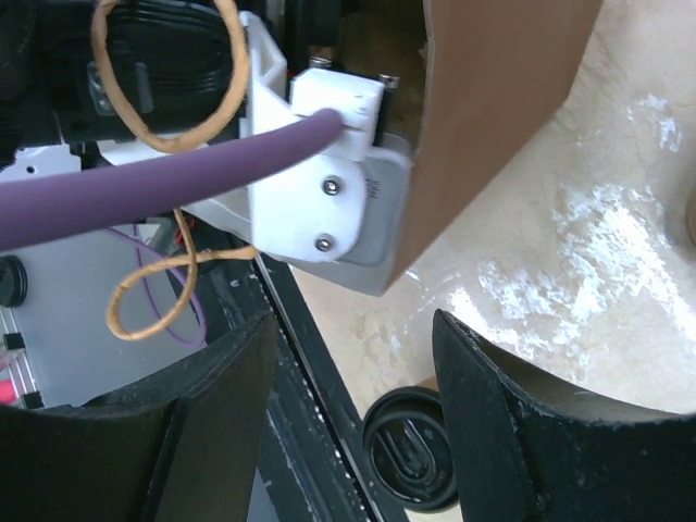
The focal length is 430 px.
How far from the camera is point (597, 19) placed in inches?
12.69

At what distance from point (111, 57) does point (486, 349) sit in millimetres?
143

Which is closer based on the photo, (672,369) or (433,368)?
(672,369)

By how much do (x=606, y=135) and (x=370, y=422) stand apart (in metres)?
0.28

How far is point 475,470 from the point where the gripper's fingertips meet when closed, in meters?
0.07

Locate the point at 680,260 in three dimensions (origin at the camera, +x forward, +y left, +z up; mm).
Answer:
(305, -234, 5)

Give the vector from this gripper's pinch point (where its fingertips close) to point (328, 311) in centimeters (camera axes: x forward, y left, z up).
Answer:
(29.8, 2.7, -2.8)

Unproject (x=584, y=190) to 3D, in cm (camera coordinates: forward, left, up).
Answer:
(33.2, -17.8, 6.0)

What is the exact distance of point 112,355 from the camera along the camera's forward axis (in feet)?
2.02

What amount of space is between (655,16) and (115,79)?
360 mm

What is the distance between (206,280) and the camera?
0.52 metres

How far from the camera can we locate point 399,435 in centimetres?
30.2

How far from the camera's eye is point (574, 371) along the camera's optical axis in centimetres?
34.1

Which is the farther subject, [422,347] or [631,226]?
[422,347]

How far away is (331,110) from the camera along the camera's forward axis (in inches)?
3.98

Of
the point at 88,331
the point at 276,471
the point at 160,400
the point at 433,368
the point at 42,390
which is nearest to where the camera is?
the point at 160,400

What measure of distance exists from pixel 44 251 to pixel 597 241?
2.579 ft

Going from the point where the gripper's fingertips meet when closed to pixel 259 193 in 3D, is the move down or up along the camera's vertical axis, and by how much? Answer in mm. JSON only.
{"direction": "up", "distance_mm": 39}

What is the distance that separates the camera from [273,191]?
0.12 metres

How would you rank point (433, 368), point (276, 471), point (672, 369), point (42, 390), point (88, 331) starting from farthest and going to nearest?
point (42, 390)
point (88, 331)
point (276, 471)
point (433, 368)
point (672, 369)

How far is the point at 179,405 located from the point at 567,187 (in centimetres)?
34.3

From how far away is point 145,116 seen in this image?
15.0cm

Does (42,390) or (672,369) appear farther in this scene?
(42,390)

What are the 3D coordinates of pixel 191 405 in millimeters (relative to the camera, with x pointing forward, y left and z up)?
(74, 29, -24)

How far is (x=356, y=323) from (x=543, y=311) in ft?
0.58

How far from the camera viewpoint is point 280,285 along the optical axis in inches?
18.71

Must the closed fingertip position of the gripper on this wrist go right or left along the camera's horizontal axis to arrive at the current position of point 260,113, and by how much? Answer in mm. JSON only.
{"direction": "left", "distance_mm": 24}
